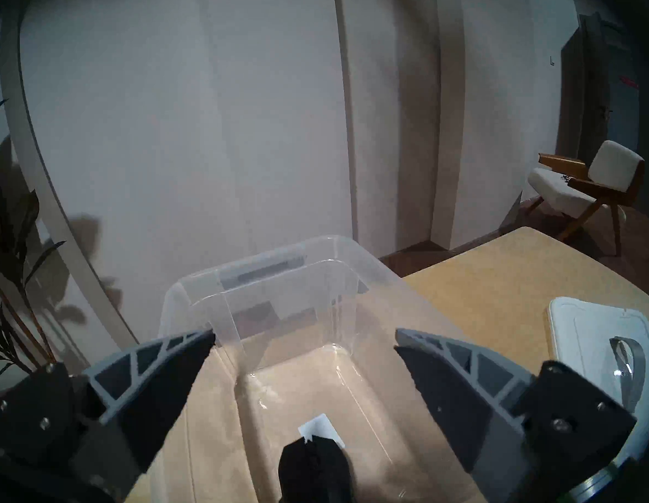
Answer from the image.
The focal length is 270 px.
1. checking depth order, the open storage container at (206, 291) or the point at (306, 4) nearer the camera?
open storage container at (206, 291)
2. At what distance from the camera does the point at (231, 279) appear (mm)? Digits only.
284
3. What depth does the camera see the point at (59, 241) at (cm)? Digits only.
86.5
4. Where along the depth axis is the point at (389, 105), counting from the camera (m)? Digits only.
1.448
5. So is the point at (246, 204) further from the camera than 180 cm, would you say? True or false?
false
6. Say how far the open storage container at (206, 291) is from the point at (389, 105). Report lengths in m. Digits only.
1.535
